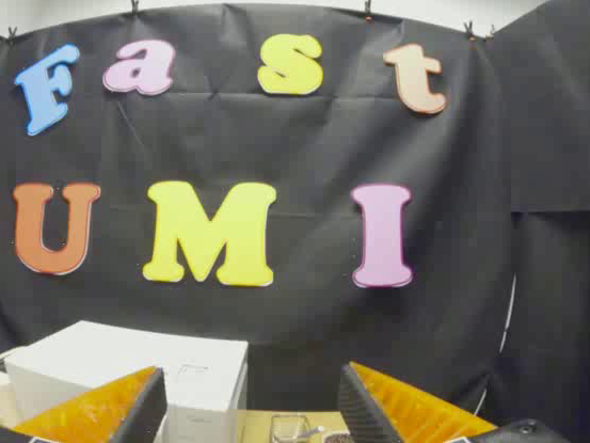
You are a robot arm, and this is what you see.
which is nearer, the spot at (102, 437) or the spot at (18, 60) The spot at (102, 437).
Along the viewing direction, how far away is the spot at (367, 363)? 0.853 metres.
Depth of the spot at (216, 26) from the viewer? 0.917 metres.
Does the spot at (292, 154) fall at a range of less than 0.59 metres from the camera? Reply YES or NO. NO.
